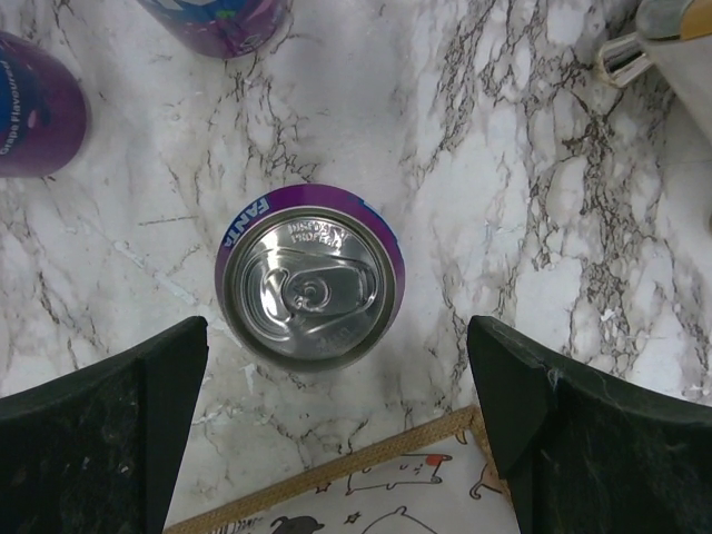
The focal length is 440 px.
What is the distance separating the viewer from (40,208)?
0.232 m

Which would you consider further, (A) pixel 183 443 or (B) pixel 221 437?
(B) pixel 221 437

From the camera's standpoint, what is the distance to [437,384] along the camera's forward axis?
0.272 m

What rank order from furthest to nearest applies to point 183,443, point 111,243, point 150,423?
point 111,243 > point 183,443 > point 150,423

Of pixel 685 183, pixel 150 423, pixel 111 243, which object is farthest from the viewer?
pixel 685 183

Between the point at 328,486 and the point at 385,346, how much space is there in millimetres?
95

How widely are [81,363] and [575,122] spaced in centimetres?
31.5

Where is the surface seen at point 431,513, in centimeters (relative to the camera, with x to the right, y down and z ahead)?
(3.6, 11.9, 21.2)

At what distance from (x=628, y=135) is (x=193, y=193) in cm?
24.9

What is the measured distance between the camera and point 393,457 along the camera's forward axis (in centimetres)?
27.4

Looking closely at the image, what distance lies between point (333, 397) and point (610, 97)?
0.237 m

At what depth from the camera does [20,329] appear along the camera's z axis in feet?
0.800

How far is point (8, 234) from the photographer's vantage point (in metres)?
0.233

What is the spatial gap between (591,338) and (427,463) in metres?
0.129

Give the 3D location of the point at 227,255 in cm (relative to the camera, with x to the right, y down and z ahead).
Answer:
(-4.0, -0.4, 13.5)

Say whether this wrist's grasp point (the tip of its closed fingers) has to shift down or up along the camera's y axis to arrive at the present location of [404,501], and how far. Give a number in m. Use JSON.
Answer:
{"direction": "down", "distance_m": 0.102}

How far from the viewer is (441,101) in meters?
0.238

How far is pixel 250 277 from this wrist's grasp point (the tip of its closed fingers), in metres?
0.034

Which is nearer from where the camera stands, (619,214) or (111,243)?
(111,243)

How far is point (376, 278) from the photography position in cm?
13.7

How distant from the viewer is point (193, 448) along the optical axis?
0.267 m

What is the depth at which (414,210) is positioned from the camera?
24.9cm

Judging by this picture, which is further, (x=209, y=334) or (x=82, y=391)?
(x=209, y=334)

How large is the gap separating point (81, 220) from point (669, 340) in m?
0.361

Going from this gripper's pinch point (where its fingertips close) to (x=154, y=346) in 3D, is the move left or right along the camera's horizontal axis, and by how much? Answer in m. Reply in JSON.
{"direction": "left", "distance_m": 0.045}

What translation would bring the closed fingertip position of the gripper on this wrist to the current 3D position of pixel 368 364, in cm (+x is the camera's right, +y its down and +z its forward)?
(1.3, 3.9, 11.6)

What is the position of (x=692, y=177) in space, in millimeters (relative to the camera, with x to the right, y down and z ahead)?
(200, -55, 259)
